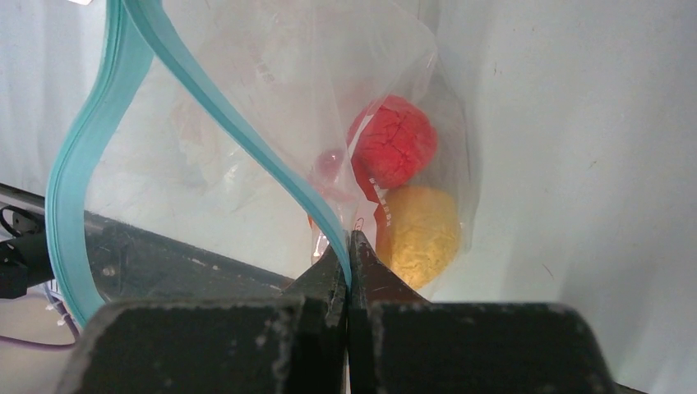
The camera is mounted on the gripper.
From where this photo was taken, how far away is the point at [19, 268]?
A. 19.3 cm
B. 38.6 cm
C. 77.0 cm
B.
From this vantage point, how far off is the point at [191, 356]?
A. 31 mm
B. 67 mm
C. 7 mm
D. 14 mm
A.
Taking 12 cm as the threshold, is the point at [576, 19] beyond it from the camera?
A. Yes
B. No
A.
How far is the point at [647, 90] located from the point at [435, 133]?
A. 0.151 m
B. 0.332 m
A.
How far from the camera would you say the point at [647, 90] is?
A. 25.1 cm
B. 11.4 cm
A.
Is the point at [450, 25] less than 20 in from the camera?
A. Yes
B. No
A.
